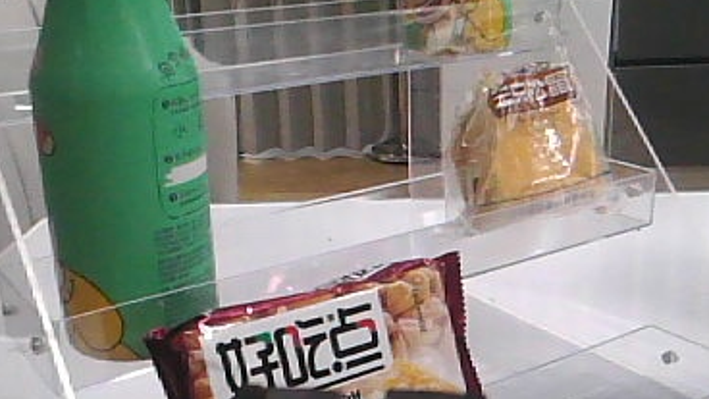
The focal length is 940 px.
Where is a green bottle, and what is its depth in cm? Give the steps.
Position in the image: (118, 132)
Opposite edges: (31, 96), (198, 80)
Size in the image = √((198 - 31)² + (96 - 80)²) = 168 px
Real size ≈ 6.3 cm
Depth = focal length × real size / size in the image = 940 × 6.3 / 168 = 35.2 cm
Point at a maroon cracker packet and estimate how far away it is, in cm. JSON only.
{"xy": [326, 351], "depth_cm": 37.5}
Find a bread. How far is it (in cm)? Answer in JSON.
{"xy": [526, 143], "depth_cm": 50.2}
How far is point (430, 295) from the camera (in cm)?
40.6
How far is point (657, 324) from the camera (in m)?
0.65
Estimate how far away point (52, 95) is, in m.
0.36
